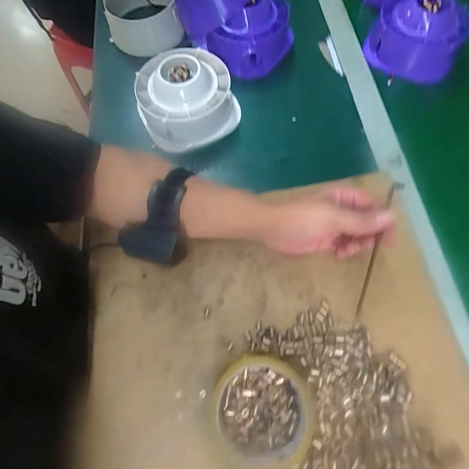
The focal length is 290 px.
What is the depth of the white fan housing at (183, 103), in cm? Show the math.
Edge pixels: (170, 49), (202, 147)
True size ≈ 14.4 cm
Apparent size = √((202 − 170)² + (147 − 49)²) = 103 px
Depth = focal length × true size ÷ apparent size = 290 × 14.4 ÷ 103 = 40.5 cm
